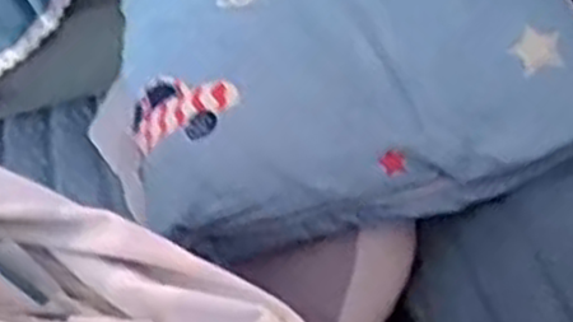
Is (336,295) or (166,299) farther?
(336,295)

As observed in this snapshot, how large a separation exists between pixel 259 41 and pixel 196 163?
9.9cm

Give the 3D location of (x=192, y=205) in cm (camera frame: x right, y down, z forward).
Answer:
(-6.3, 3.0, 63.5)

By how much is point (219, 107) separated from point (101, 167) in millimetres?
277

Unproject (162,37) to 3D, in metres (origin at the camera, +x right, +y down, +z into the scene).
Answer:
(-0.093, -0.093, 0.707)

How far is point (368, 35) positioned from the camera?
640 millimetres

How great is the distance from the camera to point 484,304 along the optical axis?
0.642m

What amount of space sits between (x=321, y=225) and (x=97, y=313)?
18.9 centimetres

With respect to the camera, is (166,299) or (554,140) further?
(554,140)

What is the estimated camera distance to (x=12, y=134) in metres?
0.943

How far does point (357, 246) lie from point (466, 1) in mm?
184

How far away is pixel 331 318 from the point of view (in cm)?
66.3

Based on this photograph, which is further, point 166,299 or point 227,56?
point 227,56

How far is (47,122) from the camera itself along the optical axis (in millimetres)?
946

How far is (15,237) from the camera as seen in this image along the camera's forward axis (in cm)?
50.0

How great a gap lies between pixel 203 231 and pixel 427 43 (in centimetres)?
19.8

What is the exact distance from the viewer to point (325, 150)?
62.6cm

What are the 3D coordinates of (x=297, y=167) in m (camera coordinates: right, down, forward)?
(0.007, 0.004, 0.627)

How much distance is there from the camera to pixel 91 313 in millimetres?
508

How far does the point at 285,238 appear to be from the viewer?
2.125ft

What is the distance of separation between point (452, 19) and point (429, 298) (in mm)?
200
